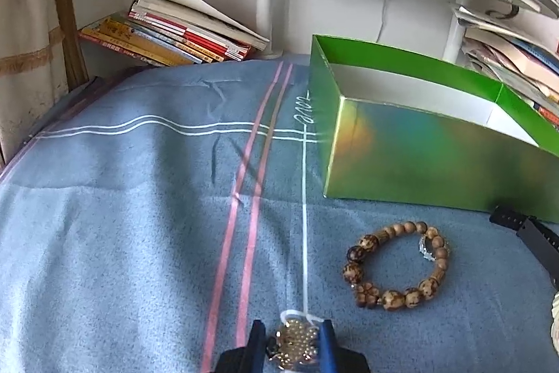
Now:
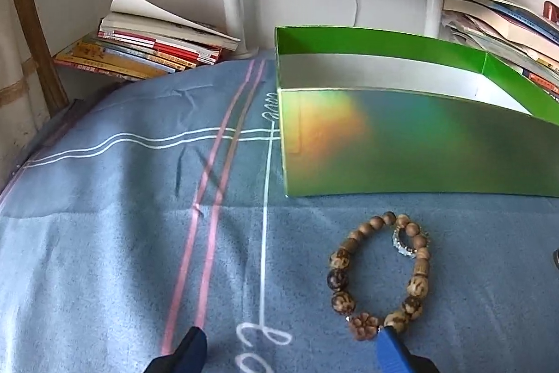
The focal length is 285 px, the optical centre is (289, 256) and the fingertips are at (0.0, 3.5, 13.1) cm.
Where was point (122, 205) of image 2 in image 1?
[157, 184]
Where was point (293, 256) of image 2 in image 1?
[333, 252]
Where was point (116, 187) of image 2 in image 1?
[148, 167]
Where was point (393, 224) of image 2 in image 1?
[423, 233]
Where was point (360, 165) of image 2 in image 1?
[391, 175]
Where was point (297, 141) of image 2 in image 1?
[343, 145]
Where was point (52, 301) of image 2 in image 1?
[71, 276]
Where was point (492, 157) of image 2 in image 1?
[504, 182]
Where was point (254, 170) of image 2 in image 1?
[291, 168]
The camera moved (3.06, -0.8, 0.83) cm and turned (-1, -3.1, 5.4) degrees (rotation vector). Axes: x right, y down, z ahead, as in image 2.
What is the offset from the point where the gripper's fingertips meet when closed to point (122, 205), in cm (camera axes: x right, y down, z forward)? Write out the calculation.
Same point in image 1: (157, 184)
Lens distortion: too large to triangulate
Depth by eye ~ 17.3 cm
Right of the camera ~ -11.7 cm
Down from the camera ~ -3.6 cm
From the fingertips = (right, down, depth) - fingertips = (-11.7, -3.6, 17.3) - (0.0, 3.5, 13.1) = (-11.7, -7.1, 4.2) cm
Between the fingers? no
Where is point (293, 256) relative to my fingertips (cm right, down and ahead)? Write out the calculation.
Same point in image 1: (333, 252)
Lens distortion: small
Without the rotation = (333, 252) rotated by (1, 3.1, -5.4) degrees = (348, 242)
Shift in x = 348 - 293 = 55 px
Pixels from centre = 348 - 289 = 59 px
Depth = (focal length * move right - pixels from centre * move ahead) / shift = (285 * 3.06 - 59 * 0.83) / 55 = (872.1 - 48.97) / 55 = 823.13 / 55 = 15.0 cm
Right of the camera = (x - centre x) * depth / focal length = (293 - 289) * 15.0 / 285 = 0.2 cm
Down from the camera = (y - centre y) * depth / focal length = (256 - 256) * 15.0 / 285 = 0.0 cm
From the fingertips = (right, down, depth) - fingertips = (0.2, 0.0, 15.0) - (0.0, 3.5, 13.1) = (0.2, -3.5, 1.9) cm
Between the fingers? no
